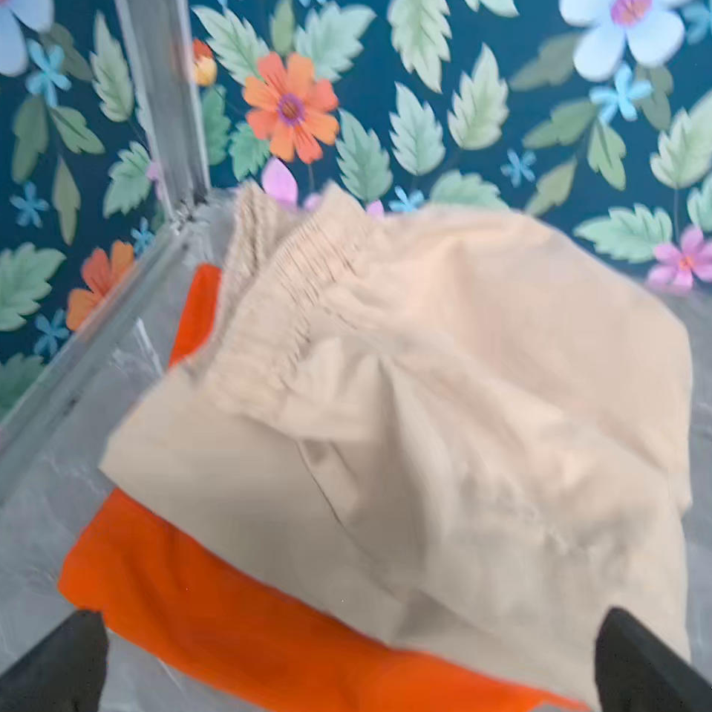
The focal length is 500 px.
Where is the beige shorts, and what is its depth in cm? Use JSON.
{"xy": [414, 442], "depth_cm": 22.0}
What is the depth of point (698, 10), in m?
0.336
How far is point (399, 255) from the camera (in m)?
0.318
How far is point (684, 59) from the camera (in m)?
0.355
